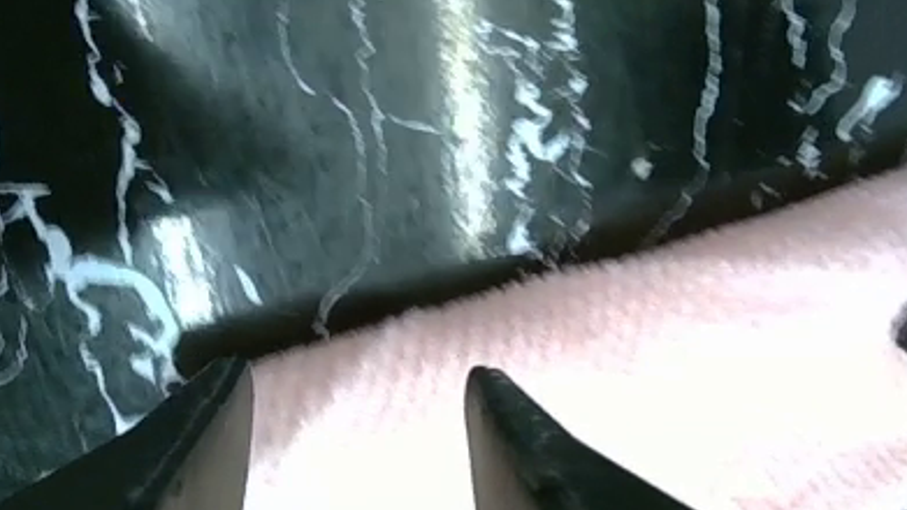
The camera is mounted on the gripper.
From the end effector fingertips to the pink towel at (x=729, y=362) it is 12.7 cm.
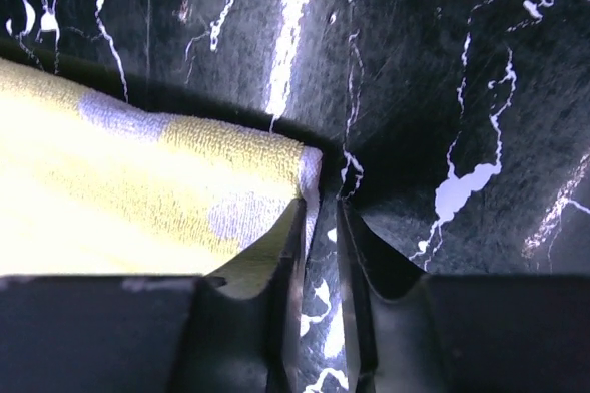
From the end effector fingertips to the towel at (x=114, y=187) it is 9.8 cm.
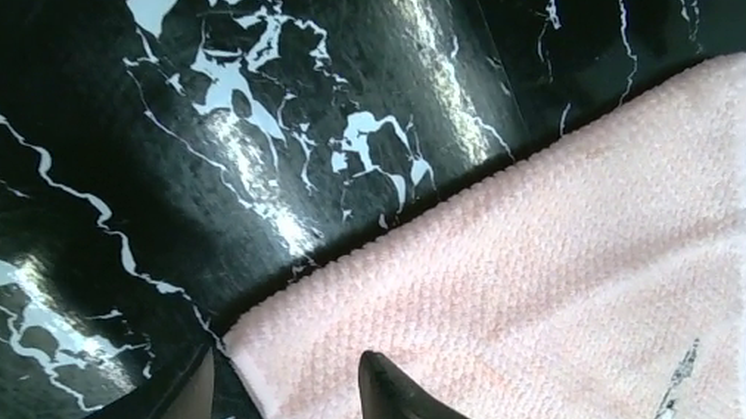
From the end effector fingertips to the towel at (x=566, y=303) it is 16.8 cm.
